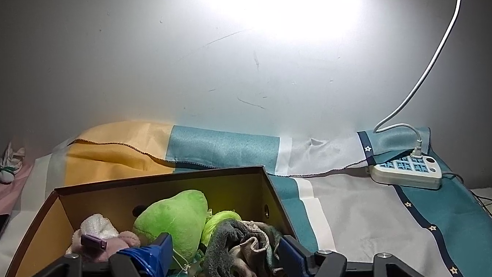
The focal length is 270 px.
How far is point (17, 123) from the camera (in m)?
0.591
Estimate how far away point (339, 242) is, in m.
0.379
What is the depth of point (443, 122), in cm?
56.1
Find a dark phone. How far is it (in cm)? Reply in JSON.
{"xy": [2, 218], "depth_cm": 44.9}
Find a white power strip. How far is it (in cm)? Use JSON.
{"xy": [421, 172], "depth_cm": 46.5}
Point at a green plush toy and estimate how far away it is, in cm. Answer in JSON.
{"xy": [180, 215], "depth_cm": 30.1}
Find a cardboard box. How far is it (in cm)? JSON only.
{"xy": [245, 190], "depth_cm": 40.0}
